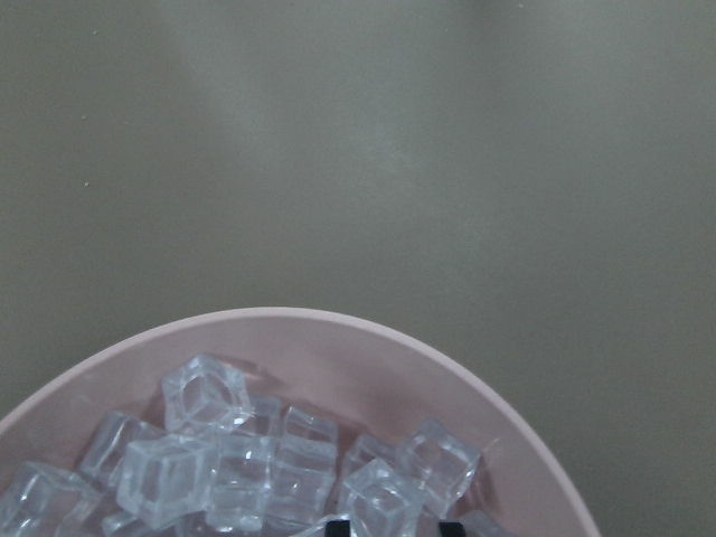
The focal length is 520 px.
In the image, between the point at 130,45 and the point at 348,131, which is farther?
the point at 130,45

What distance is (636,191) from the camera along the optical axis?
1.119ft

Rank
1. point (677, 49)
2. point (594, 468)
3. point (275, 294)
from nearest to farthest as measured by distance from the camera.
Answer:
point (594, 468), point (275, 294), point (677, 49)

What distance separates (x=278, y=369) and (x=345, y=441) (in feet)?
0.155

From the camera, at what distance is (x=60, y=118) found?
0.349 m

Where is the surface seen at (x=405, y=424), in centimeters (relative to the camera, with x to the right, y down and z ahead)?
(2.2, 7.1, 24.1)

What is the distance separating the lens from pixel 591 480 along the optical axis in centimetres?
25.1

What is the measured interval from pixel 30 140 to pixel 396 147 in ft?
0.787

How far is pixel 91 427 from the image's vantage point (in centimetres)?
19.6

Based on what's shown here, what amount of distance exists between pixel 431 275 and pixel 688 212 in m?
0.178

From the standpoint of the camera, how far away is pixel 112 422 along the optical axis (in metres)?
0.195

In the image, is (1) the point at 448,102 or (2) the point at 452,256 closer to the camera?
(2) the point at 452,256

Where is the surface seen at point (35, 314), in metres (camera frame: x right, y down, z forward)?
(-0.174, 0.023, 0.279)

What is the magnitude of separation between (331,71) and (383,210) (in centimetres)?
13.1

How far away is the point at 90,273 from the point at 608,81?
1.257 feet

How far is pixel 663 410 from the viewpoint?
0.269 meters

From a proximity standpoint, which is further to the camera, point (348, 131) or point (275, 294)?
point (348, 131)

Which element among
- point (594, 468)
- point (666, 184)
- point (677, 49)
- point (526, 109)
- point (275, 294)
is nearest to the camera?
point (594, 468)

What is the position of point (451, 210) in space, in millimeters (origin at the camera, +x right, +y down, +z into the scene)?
(58, -38, 327)

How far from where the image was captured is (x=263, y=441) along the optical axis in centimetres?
19.5

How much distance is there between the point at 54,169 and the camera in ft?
1.075

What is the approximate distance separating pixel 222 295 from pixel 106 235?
81 mm

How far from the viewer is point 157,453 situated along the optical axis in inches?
7.12
